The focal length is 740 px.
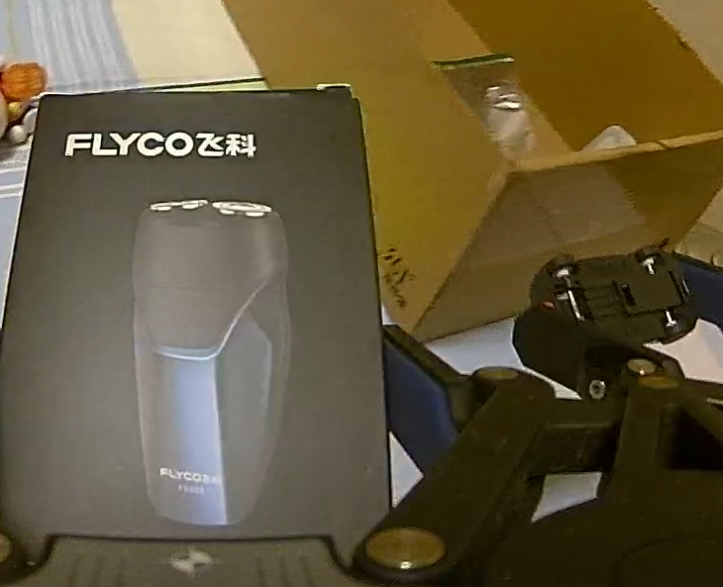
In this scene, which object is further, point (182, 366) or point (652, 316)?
point (652, 316)

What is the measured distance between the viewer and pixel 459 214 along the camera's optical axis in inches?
12.38

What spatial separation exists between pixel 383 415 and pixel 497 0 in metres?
0.500

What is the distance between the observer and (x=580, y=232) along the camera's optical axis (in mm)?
356

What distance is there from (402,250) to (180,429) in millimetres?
248

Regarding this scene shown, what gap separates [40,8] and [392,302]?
312 mm

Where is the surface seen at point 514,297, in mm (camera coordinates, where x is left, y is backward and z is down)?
(-81, -385, 4)

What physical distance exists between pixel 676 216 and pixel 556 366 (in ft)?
0.824

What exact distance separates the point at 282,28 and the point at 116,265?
0.332 meters

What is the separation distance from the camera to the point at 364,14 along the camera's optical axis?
0.339 metres

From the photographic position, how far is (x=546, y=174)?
0.292 meters

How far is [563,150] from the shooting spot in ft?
1.702

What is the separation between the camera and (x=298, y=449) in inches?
4.81

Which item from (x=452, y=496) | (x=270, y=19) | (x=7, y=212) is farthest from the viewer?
(x=270, y=19)

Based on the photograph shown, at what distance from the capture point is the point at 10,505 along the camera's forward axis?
0.361 ft

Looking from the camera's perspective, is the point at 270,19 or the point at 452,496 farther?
the point at 270,19

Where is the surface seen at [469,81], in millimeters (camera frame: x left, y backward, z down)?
(-72, -453, -130)

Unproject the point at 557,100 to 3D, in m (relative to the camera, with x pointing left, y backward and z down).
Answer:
(-0.149, -0.523, -0.135)

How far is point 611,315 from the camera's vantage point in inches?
8.65

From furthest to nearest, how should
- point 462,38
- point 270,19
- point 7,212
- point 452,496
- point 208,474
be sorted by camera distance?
1. point 462,38
2. point 270,19
3. point 7,212
4. point 208,474
5. point 452,496

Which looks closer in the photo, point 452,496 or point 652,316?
point 452,496

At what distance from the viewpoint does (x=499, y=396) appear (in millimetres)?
100

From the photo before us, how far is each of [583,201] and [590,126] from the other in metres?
0.194
